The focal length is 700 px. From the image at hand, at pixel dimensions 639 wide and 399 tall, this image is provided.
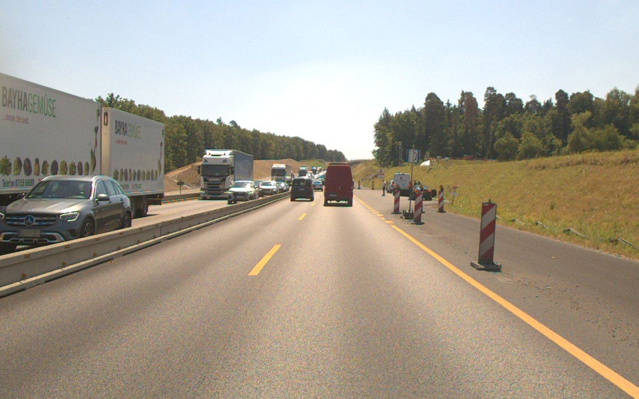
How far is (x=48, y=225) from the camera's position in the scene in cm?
1542

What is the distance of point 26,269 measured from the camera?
10261 millimetres

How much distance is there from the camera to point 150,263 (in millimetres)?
13718

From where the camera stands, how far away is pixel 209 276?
38.7ft

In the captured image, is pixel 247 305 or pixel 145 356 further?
pixel 247 305

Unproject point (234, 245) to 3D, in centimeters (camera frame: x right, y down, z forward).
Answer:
(-209, 109, 1747)

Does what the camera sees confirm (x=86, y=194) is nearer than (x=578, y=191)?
Yes

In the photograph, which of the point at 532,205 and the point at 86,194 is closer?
the point at 86,194

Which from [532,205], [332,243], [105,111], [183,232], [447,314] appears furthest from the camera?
[532,205]

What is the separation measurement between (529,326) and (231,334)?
3.18 metres

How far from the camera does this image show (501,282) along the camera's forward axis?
36.9 feet

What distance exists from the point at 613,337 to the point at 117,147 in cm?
2212

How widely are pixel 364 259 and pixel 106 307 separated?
6.64 meters

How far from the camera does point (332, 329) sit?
24.9 ft

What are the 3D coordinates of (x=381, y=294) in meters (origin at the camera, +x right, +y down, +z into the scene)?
(0.89, 1.28, 10.03)

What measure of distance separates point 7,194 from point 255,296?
35.0 feet

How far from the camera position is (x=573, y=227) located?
26.9 meters

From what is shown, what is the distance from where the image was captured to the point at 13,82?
17936 millimetres

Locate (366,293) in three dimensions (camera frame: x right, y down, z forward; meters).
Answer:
(0.68, 1.29, 10.07)

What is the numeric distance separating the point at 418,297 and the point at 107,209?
9.31 m

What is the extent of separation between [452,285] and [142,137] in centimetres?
2126

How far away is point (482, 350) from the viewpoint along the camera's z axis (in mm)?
6550

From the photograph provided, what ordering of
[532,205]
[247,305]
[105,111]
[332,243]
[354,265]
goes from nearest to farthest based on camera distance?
[247,305] → [354,265] → [332,243] → [105,111] → [532,205]
